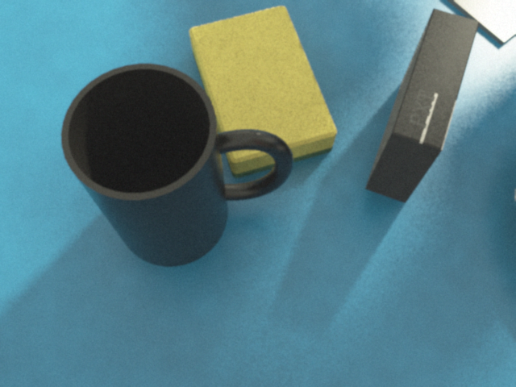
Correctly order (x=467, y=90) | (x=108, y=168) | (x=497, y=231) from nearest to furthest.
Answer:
(x=108, y=168)
(x=497, y=231)
(x=467, y=90)

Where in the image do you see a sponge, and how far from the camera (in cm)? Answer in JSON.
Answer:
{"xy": [262, 85], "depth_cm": 34.3}

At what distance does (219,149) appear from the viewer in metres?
0.256

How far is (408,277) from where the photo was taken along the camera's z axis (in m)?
0.323

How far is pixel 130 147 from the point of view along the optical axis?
30.8 cm

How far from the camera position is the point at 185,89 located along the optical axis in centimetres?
25.7

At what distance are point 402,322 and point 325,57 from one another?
0.602ft

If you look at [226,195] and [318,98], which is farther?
[318,98]

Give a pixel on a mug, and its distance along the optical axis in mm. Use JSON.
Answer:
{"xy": [153, 150], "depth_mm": 324}

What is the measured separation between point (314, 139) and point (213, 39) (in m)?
0.094

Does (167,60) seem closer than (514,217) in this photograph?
No

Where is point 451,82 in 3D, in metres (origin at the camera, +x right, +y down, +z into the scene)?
(0.100, -0.058, 0.288)

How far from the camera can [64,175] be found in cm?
34.7

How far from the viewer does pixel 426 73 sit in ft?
0.951

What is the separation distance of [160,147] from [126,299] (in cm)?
9.0

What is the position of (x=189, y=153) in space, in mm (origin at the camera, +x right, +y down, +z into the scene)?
(-40, -23, 326)

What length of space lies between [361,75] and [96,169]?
192 mm

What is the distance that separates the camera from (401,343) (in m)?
0.309

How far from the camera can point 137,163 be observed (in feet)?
1.073
